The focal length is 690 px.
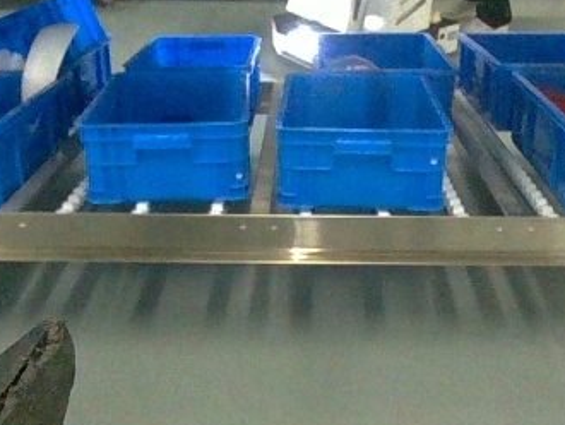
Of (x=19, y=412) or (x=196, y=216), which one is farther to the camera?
(x=196, y=216)

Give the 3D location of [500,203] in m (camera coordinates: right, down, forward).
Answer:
(0.422, -0.018, 1.326)

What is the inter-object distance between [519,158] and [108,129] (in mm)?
872

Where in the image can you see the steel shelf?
[276,237]

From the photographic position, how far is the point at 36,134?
1451 mm

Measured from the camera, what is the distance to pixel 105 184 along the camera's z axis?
1.325 metres

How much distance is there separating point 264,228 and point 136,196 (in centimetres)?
27.6

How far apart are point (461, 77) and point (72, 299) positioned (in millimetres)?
1173

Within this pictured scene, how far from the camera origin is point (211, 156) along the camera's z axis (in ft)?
4.233

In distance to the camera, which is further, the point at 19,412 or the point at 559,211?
the point at 559,211

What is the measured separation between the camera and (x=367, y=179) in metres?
1.263

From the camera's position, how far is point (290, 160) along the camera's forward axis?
1257 millimetres

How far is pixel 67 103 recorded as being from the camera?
162.4 cm

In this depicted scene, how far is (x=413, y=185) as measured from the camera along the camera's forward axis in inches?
49.80

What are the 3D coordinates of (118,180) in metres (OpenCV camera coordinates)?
(-0.314, -0.061, 1.320)

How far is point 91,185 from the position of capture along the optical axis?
1327 mm

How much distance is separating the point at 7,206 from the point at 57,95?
355 mm
